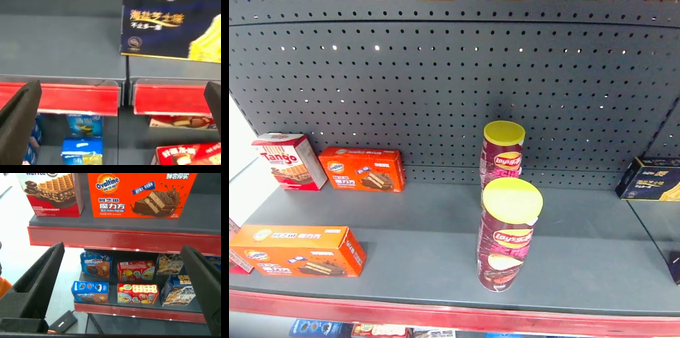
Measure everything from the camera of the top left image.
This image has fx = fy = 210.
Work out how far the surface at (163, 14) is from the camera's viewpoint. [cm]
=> 24.0 cm from the camera.
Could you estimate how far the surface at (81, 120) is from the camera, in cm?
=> I'd say 58.9 cm.
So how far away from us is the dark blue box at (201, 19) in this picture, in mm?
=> 238 mm, roughly.
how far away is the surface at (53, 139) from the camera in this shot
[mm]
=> Maybe 654 mm.
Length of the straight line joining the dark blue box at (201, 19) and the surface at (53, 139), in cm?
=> 55.9 cm
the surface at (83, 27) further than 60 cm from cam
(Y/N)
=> N.
